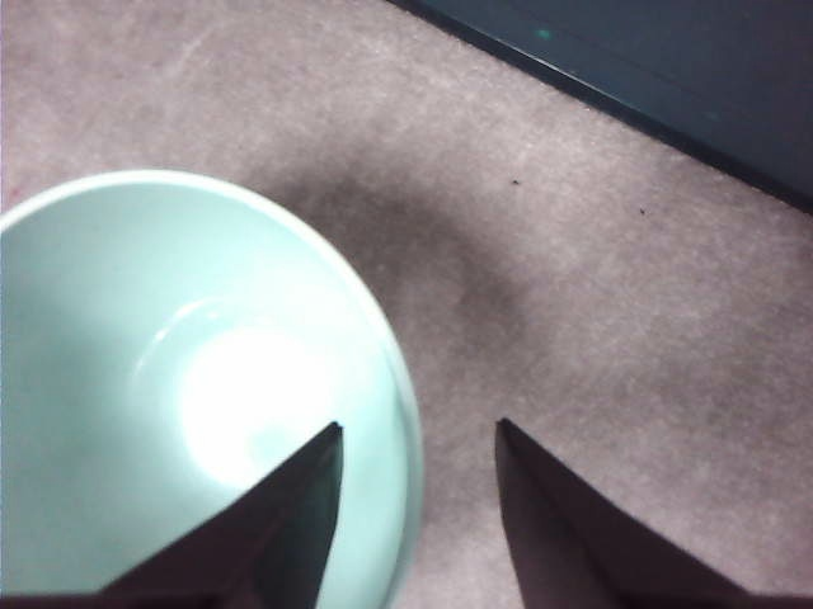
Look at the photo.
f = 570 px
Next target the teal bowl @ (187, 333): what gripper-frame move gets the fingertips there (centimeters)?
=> 6.5 centimeters left, then 0.6 centimeters up, then 4.4 centimeters forward
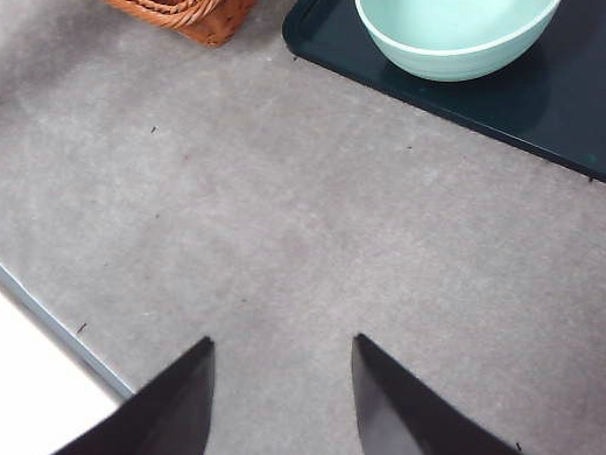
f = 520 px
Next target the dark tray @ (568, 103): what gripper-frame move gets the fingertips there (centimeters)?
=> 17.0 centimeters right, then 2.7 centimeters up, then 21.5 centimeters forward
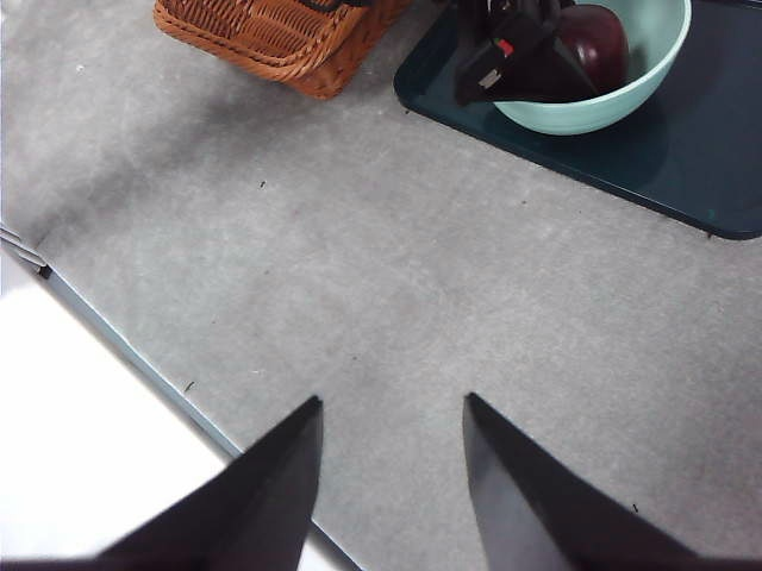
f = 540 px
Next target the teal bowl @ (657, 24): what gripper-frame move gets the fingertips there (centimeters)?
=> 15.5 centimeters right, then 10.0 centimeters up, then 24.3 centimeters forward
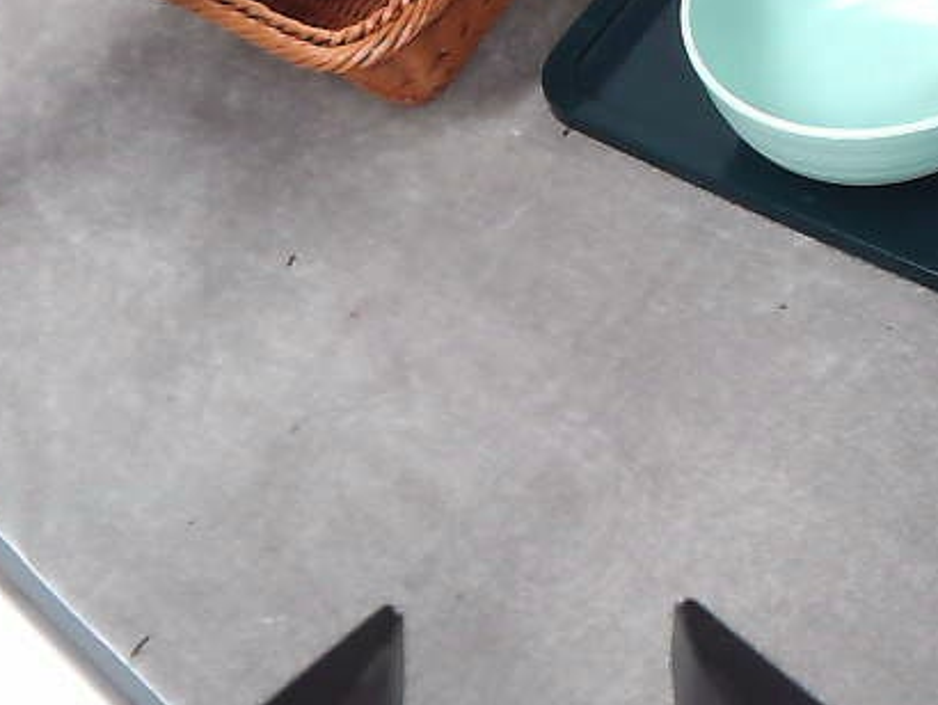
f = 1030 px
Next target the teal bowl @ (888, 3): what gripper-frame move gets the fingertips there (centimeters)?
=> 12.9 centimeters right, then 6.7 centimeters up, then 29.8 centimeters forward
